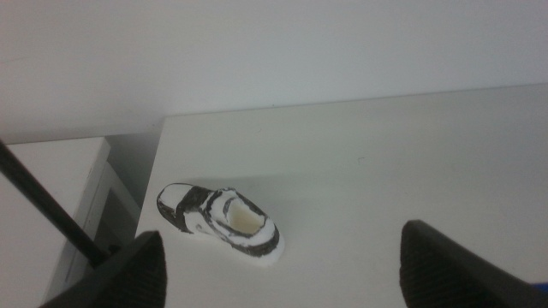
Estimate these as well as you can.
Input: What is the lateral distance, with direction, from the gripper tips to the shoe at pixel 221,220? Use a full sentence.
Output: To line the gripper up with the shoe at pixel 221,220, it needs to move 57 millimeters left.
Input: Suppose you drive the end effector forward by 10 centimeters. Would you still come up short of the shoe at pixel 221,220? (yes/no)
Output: yes
